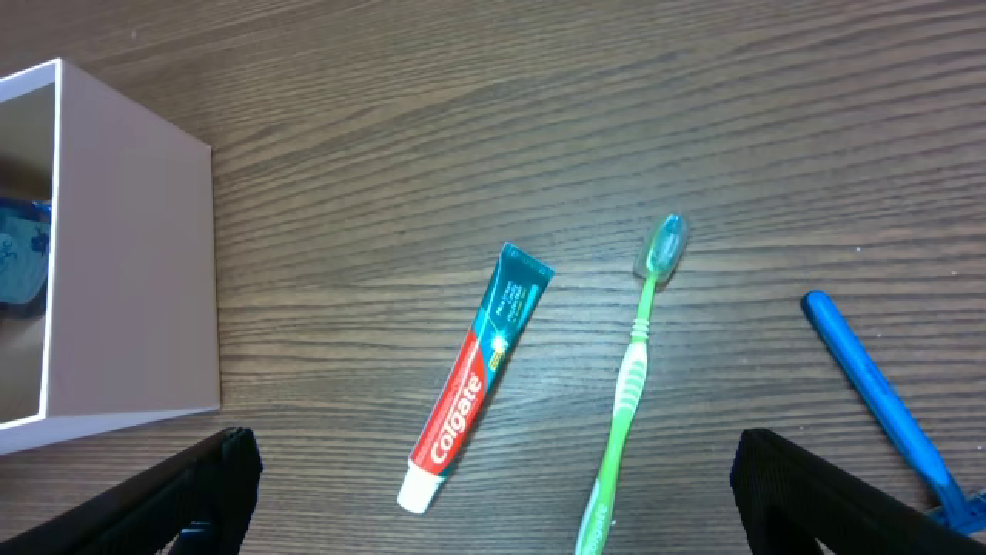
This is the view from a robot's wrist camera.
Please say distance from gripper finger tip until the green toothbrush @ (658,256). 182 mm
How much reach is still needed along the approach axis to get level with the toothpaste @ (521,276)? 173 mm
Identify whether the toothpaste @ (521,276) is left or right of the gripper in the image. Right
